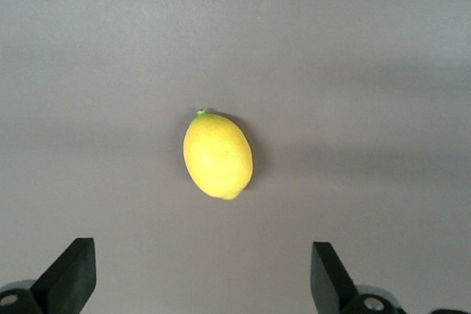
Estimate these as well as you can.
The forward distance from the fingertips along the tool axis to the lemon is 0.185 m.
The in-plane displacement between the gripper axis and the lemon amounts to 0.002 m right and 0.007 m up.
